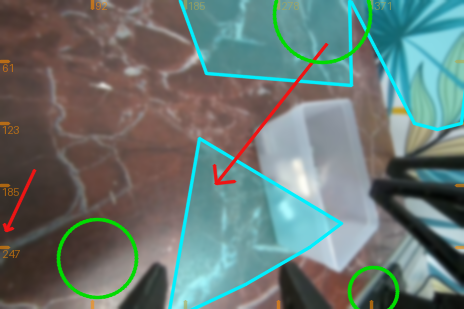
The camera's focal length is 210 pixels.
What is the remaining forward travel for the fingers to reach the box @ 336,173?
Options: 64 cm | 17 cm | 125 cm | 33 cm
17 cm
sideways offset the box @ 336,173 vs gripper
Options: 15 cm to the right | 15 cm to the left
15 cm to the right
